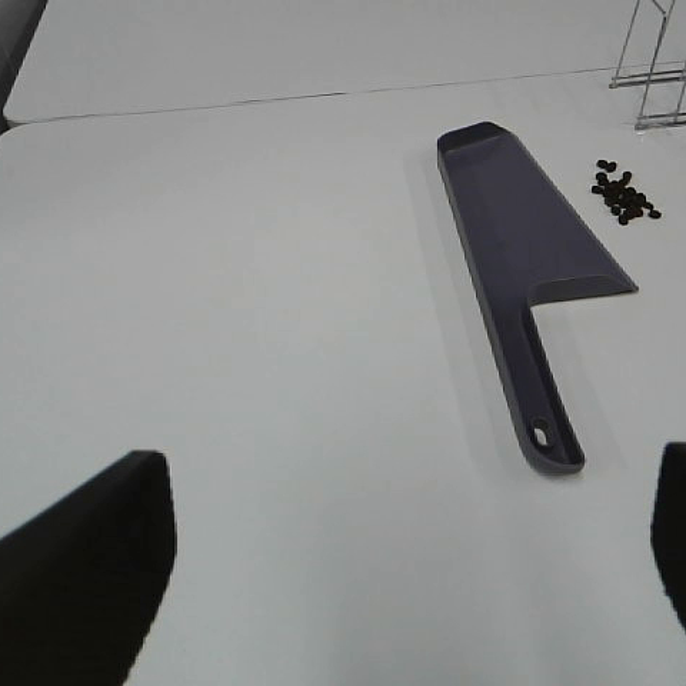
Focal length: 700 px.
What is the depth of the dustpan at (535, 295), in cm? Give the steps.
Physical size ≈ 11.1 cm
Edge pixels: (480, 311), (624, 270)
Size in pixels = sqrt((624 - 480)^2 + (311 - 270)^2) = 150 px
Distance from the camera = focal length * physical size / size in pixels = 700 * 11.1 / 150 = 51.8 cm
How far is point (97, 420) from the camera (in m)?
0.422
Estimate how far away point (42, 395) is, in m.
0.435
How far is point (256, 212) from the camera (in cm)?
54.9
